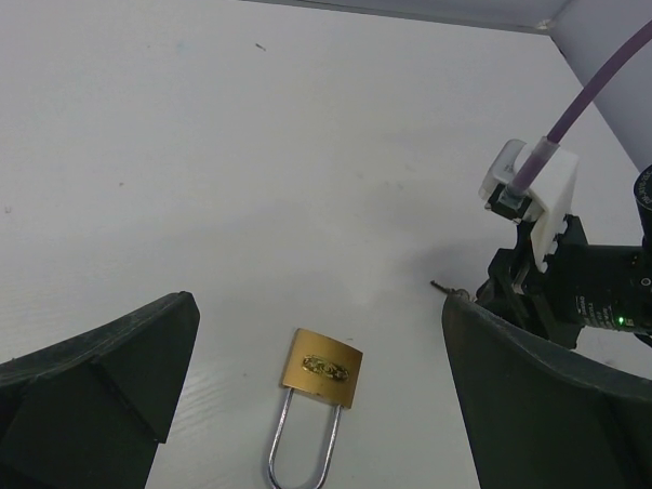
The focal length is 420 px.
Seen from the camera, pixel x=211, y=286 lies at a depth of 32.8 cm.
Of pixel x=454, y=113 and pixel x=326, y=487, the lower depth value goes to pixel x=326, y=487.
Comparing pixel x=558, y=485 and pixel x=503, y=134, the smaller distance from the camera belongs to pixel x=558, y=485.
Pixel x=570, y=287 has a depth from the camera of 27.7 cm.
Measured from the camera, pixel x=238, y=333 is 32.0 cm away.
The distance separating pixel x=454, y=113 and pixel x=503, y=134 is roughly 7.8 cm.
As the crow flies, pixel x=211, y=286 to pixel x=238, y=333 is 4.3 cm.
